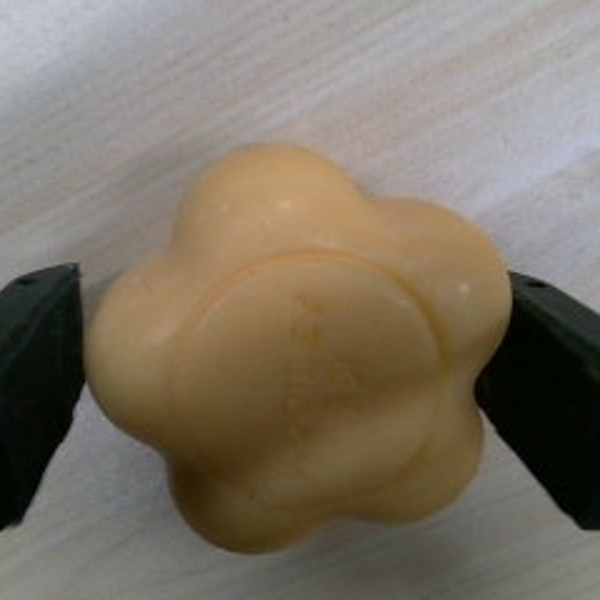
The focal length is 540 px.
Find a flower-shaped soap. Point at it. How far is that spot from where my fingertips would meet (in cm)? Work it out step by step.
Where the fingertips would meet: pixel (289, 331), depth ≈ 11.2 cm
Flower-shaped soap: pixel (298, 376), depth ≈ 7.1 cm
Forward = object depth − fingertip depth = 7.1 − 11.2 = -4.1 cm
Right of the fingertips ≈ -0.3 cm
Down from the fingertips ≈ 0.4 cm
Straight-line distance = √(forward² + right² + down²) = √((-4.1)² + (-0.3)² + 0.4²) = 4.1 cm
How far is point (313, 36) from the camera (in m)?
0.099
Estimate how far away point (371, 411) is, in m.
0.074
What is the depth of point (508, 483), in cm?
12.1
